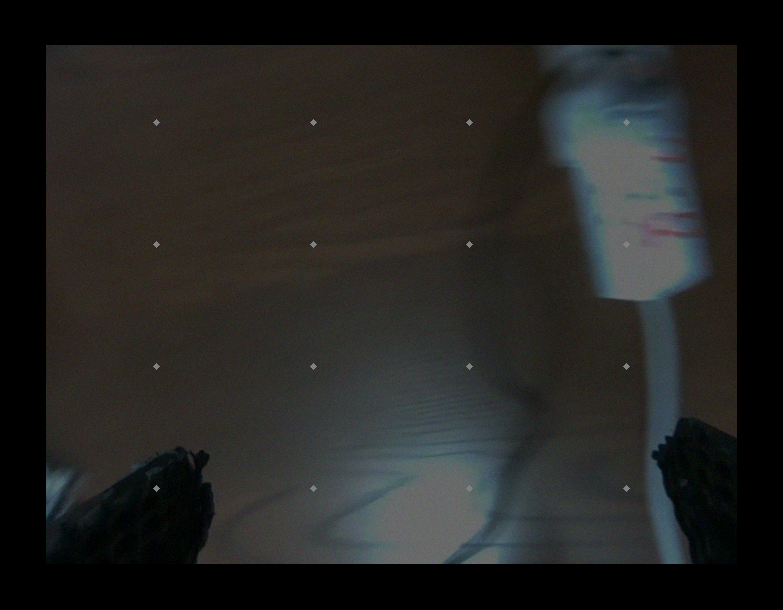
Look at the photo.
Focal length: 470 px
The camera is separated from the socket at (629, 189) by 322 mm.
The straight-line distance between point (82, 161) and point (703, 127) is 532 mm.
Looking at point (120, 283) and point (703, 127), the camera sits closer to point (703, 127).
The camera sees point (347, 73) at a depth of 388 mm.
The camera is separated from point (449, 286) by 381 mm.
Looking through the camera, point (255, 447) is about 428 mm away.
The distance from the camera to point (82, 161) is 447 mm.
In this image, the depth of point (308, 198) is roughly 402 mm.
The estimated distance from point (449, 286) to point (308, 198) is 142 mm.
